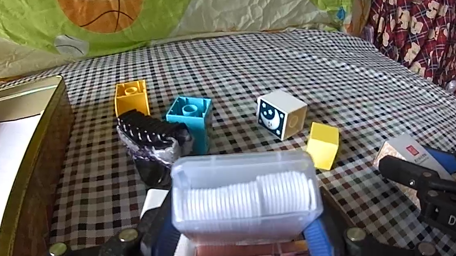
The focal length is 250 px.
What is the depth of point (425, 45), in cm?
66.4
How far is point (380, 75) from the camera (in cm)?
40.0
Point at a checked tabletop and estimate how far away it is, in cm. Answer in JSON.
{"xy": [290, 73], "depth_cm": 37.7}
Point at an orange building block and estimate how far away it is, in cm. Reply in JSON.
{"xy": [131, 97], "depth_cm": 21.5}
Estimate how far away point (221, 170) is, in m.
0.082
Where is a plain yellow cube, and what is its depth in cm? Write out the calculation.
Location: (324, 144)
Edges: (306, 143), (338, 150)
Apparent size = sqrt((338 - 306)^2 + (150 - 143)^2) = 33 px
Actual size: about 2.7 cm
Distance from the camera = focal length * actual size / apparent size = 250 * 2.7 / 33 = 20.5 cm
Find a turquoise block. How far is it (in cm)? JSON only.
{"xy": [189, 118], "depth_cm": 19.0}
